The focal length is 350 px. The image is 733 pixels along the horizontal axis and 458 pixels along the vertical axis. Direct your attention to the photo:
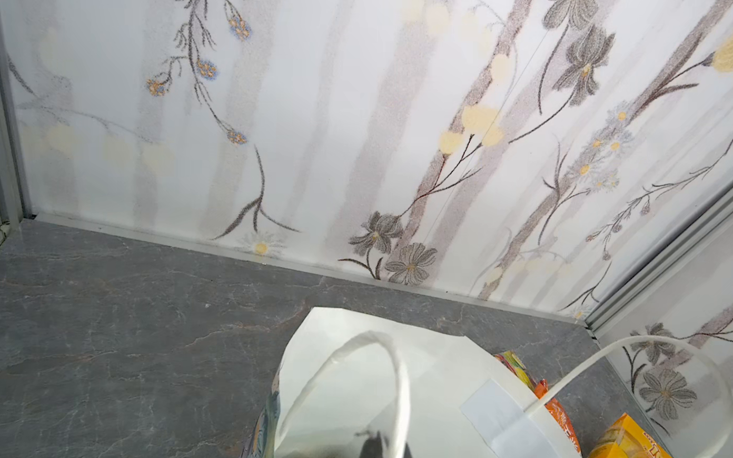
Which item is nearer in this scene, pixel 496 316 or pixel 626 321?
pixel 496 316

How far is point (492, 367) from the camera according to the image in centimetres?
23.9

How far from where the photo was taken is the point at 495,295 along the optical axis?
0.80m

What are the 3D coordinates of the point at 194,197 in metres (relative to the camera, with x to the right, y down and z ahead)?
(-0.252, -0.042, 0.544)

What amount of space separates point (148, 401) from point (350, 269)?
378 millimetres

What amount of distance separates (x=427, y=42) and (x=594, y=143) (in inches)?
14.27

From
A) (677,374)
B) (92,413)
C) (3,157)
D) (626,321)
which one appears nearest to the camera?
(92,413)

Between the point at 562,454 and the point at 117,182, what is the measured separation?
588 millimetres

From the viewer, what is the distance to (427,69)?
495 millimetres

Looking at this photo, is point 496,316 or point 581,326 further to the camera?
point 581,326

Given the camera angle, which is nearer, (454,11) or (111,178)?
(454,11)

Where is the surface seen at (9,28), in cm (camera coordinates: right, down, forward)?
(-36.3, -19.0, 39.9)

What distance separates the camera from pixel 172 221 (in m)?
0.56

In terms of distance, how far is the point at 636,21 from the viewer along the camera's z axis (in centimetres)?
50.0

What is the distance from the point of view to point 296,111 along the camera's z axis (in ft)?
1.64

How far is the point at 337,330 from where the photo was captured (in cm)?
20.6

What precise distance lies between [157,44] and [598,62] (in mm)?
596

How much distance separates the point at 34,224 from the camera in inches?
18.83

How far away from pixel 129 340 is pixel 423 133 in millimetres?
462

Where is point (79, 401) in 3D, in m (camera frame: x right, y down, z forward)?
(-0.280, 0.159, 0.354)

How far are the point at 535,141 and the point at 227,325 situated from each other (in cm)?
54.9

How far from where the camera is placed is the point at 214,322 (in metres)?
0.47

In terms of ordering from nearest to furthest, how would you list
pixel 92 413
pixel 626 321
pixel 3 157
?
pixel 92 413 < pixel 3 157 < pixel 626 321
